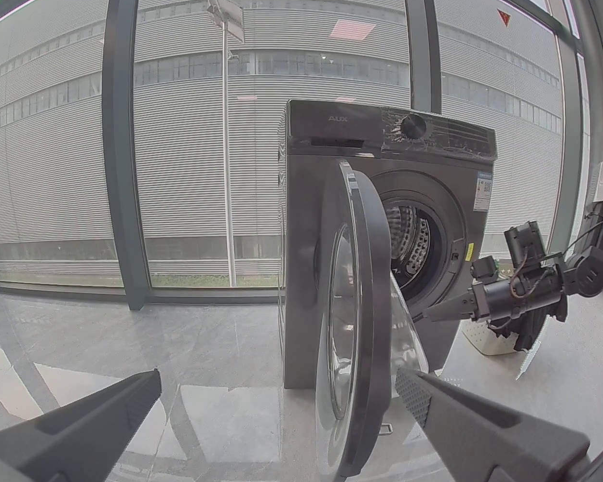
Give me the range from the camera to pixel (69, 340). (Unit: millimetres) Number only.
787
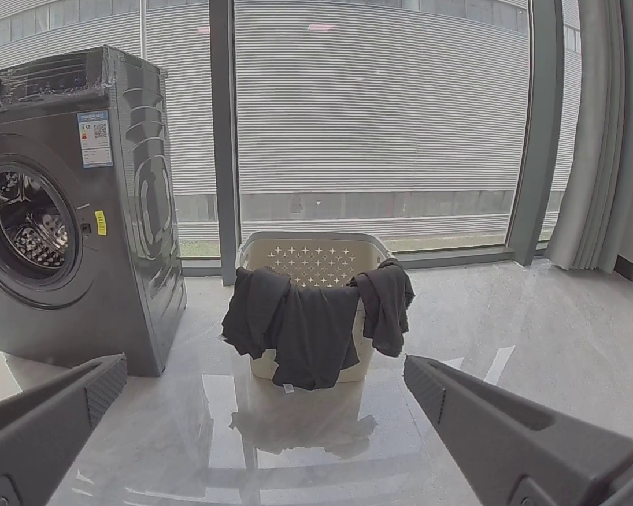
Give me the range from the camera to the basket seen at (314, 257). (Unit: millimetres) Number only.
897
